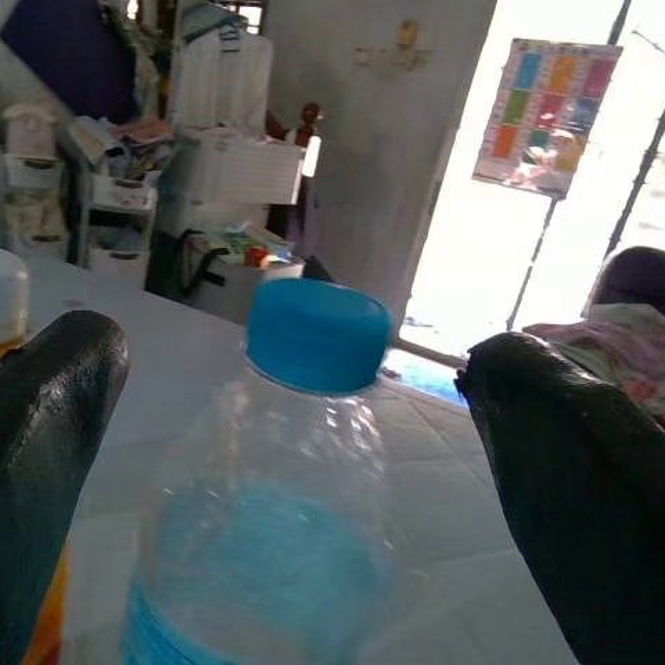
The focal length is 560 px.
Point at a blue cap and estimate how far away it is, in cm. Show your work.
Pixel: (320, 335)
Edge pixels: (250, 320), (383, 353)
Size in the image = sqrt((383 - 250)^2 + (353 - 320)^2) = 137 px
Physical size: about 2.7 cm
Depth = focal length * physical size / size in the image = 560 * 2.7 / 137 = 11.0 cm
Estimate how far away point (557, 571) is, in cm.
7.5
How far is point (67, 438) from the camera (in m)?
0.076
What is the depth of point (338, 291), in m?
0.115
